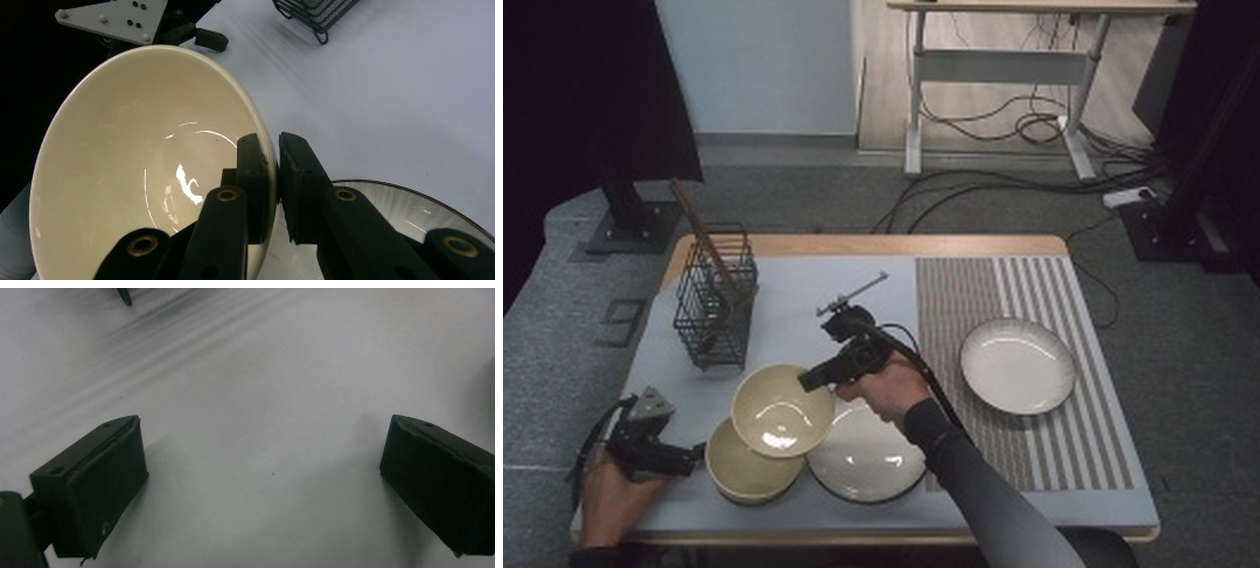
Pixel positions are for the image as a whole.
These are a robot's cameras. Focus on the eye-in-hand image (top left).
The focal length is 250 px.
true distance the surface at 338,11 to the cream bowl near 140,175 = 22.9 cm.
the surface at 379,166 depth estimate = 20.9 cm.
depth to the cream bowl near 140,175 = 18.9 cm.
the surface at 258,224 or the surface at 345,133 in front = The surface at 258,224.
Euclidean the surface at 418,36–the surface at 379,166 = 12.6 cm.
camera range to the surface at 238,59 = 31.9 cm.
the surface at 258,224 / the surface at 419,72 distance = 22.0 cm.
